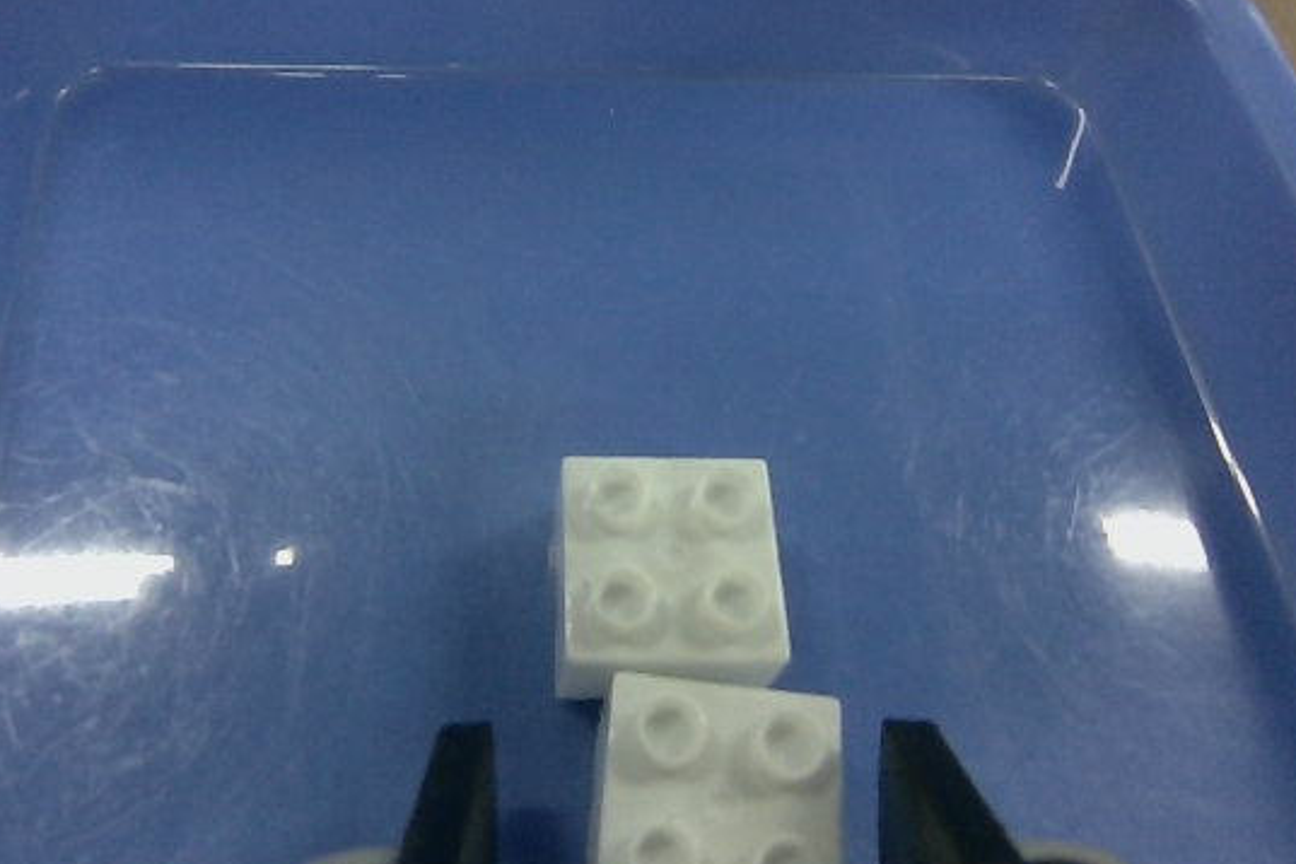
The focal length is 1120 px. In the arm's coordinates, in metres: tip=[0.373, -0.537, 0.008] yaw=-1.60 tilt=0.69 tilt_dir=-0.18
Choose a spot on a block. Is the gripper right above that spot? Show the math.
Block: pixel (713, 831)
Spot straight below the gripper: (688, 790)
Offset right in the picture ≈ 0.001 m
Offset up in the picture ≈ -0.008 m
Picture right, in the arm's axes = (cos(yaw), sin(yaw)) = (cos(-1.60), sin(-1.60)) = (-0.029, -1.000)
Picture up, in the arm's axes = (-sin(yaw), cos(yaw)) = (1.000, -0.029)
Move = offset right × picture right + offset up × picture up = 0.001 × (-0.029, -1.000) + (-0.008) × (1.000, -0.029) = (-0.008, -0.001) m
New position = tip + move = (0.373, -0.537) + (-0.008, -0.001) = (0.365, -0.538) m
Distance to move = √((-0.008)² + (-0.001)²) = 0.008 m
Lined up (within 0.02 m)? 0.008 < 0.02, so yes
